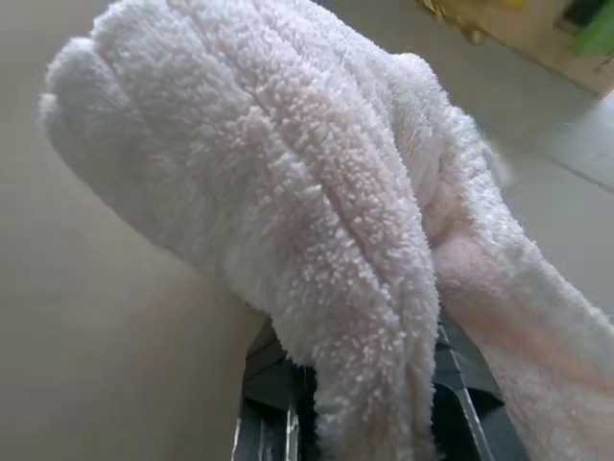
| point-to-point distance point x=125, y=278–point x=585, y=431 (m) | 0.12 |
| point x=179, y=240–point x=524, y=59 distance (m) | 0.34 |
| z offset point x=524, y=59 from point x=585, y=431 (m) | 0.21 |
